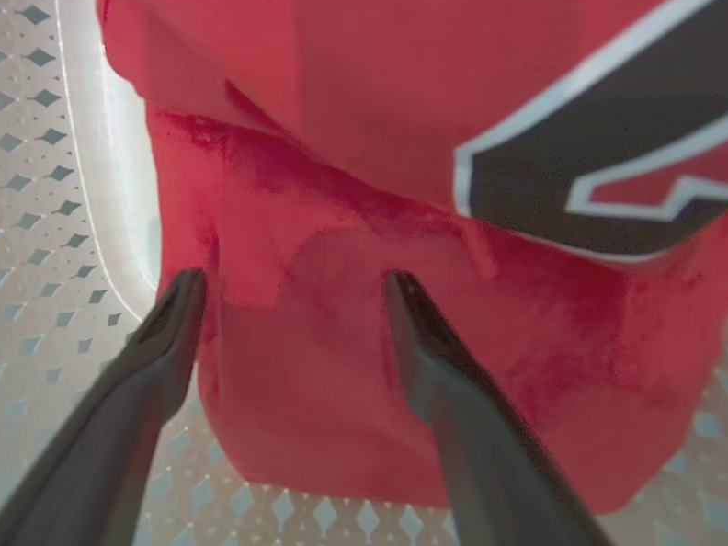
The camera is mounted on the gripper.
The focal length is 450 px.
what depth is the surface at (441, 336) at It's roughly 8.9 cm from the lens.
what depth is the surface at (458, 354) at It's roughly 8.6 cm from the lens.
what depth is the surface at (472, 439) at It's roughly 7.2 cm from the lens.
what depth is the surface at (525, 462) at It's roughly 6.7 cm from the lens.
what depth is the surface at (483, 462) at It's roughly 6.9 cm from the lens.
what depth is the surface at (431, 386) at It's roughly 8.4 cm from the lens.
